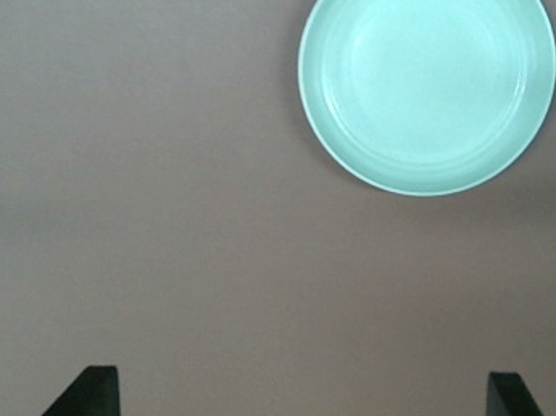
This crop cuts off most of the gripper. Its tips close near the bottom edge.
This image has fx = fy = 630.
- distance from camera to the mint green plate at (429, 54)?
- 0.504 metres.
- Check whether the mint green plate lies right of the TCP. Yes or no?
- Yes.
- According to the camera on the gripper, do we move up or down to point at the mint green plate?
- Up.
